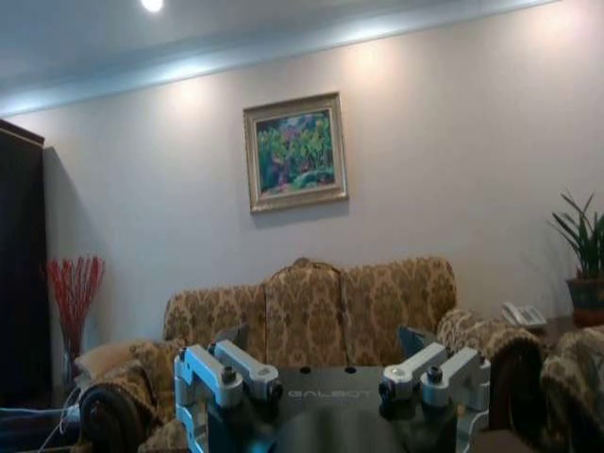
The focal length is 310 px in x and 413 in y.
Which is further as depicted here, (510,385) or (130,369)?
(130,369)

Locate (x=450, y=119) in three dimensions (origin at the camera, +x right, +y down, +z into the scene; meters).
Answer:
(1.125, -0.655, 2.354)

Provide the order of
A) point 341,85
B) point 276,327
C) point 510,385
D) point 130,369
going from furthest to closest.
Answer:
point 341,85 > point 276,327 > point 130,369 > point 510,385

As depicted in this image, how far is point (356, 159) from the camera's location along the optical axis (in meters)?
2.410

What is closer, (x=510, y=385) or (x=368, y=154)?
(x=510, y=385)

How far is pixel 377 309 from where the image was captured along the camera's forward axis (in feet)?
6.531

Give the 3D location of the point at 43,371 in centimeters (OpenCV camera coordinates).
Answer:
(-211.1, 84.2, 245.9)

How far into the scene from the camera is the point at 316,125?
2430 mm

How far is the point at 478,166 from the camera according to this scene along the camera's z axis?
2.314 meters

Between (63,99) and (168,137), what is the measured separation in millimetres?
1041

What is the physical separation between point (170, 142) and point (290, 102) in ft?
3.399

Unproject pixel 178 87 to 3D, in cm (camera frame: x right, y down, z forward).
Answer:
(-106.7, -92.3, 258.4)

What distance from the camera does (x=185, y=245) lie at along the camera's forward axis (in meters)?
2.480

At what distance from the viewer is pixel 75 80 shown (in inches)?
105.66

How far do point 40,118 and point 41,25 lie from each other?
72.4 centimetres

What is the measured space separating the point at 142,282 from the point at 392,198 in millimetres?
2069

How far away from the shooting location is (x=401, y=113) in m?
2.394

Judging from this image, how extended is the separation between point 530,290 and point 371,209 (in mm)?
1243

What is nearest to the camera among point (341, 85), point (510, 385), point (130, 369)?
point (510, 385)

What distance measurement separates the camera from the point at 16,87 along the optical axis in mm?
2757

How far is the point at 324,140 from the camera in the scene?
7.948ft

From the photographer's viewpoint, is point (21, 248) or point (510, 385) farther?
point (21, 248)

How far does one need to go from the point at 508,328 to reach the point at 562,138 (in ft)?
5.145
